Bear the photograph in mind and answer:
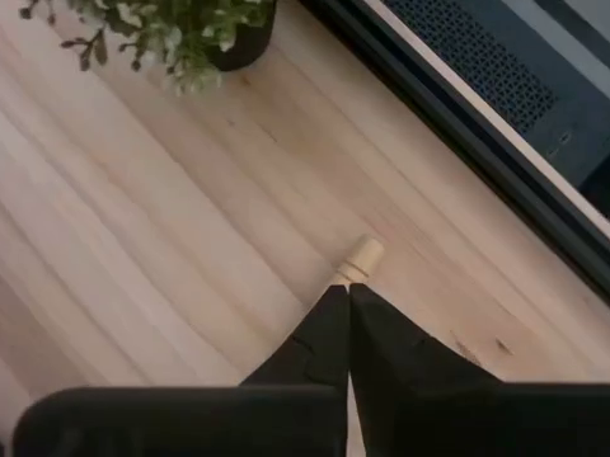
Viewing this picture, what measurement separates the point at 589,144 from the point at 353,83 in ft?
1.207

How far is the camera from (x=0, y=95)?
0.840 feet

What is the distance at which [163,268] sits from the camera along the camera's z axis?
0.241 meters

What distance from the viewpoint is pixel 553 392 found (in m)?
0.036

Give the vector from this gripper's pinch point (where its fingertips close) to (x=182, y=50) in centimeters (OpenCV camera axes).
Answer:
(-5.3, -8.0, 3.1)

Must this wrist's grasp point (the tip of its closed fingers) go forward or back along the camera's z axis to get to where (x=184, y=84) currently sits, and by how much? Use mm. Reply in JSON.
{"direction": "forward", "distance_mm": 37}

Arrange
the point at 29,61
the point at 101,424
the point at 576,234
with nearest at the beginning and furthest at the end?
the point at 101,424, the point at 576,234, the point at 29,61

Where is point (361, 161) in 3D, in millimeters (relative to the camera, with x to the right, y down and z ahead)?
(35, -42, 258)

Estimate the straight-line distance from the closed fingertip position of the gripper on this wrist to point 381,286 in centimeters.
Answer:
14.1

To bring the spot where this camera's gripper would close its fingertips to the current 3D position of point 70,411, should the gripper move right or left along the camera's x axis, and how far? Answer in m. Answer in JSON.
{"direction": "left", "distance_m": 0.032}

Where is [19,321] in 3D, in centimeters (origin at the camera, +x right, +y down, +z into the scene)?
(-16.1, 5.3, 23.3)

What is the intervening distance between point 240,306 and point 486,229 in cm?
15.7

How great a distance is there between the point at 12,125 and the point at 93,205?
73 mm

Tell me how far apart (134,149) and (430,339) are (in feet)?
0.758

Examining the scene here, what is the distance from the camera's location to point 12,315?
23.3cm

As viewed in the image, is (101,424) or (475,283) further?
(475,283)

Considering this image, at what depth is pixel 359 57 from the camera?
269 mm

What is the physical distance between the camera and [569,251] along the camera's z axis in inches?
9.42

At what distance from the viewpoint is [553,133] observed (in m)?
0.480

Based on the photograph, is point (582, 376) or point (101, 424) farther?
point (582, 376)

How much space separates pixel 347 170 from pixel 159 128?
12.0 cm

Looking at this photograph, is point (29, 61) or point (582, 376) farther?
point (29, 61)

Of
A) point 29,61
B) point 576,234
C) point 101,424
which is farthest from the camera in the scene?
point 29,61

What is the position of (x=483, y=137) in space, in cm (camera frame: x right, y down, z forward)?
(10.6, -5.4, 24.4)

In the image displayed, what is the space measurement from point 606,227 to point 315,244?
0.173 m

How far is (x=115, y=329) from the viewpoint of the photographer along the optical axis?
0.768 ft

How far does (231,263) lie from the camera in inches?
9.59
